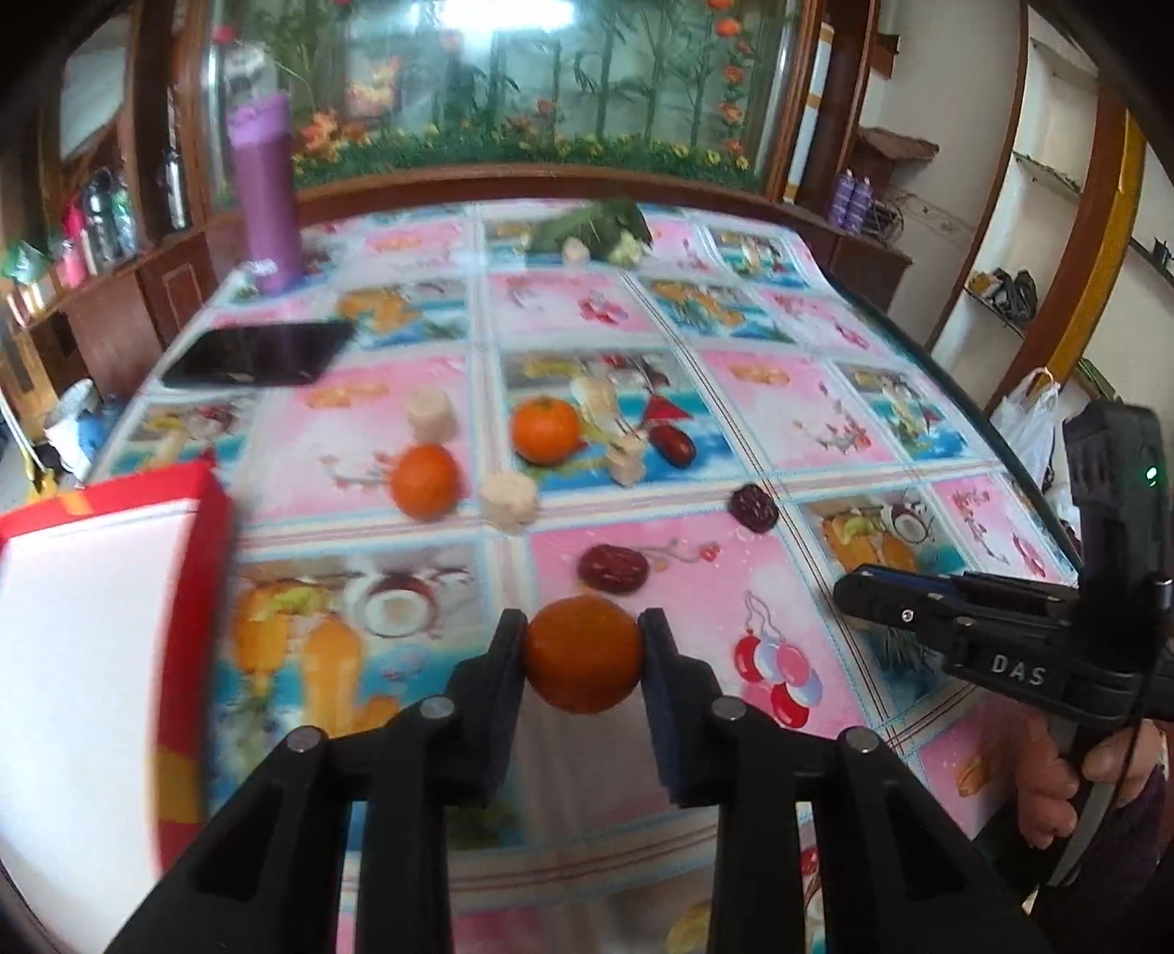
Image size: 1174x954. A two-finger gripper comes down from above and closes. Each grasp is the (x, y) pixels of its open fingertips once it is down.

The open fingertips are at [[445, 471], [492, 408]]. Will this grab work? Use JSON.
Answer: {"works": false, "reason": "finger_hits_object"}

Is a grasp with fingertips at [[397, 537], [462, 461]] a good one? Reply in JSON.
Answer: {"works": true}

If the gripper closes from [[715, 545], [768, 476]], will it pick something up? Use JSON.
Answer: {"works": true}

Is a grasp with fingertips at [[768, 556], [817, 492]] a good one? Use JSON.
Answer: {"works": false, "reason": "misses"}

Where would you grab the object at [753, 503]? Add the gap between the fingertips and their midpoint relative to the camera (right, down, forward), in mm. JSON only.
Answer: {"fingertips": [[693, 481], [810, 543]], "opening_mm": 67, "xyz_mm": [85, 3, 211]}

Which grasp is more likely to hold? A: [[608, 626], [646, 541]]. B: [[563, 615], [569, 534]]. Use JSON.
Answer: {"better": "A", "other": "slips"}

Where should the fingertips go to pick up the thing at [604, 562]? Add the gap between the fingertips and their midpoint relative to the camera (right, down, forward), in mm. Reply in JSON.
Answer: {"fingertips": [[610, 539], [612, 618]], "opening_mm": 37, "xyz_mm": [13, 29, 182]}

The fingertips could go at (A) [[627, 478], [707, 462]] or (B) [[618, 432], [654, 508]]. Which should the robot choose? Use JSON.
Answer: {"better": "B", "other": "finger_hits_object"}

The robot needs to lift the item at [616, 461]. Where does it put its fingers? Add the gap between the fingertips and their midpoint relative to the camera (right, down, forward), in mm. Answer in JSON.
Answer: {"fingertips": [[558, 478], [683, 462]], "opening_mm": 65, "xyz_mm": [21, -18, 218]}

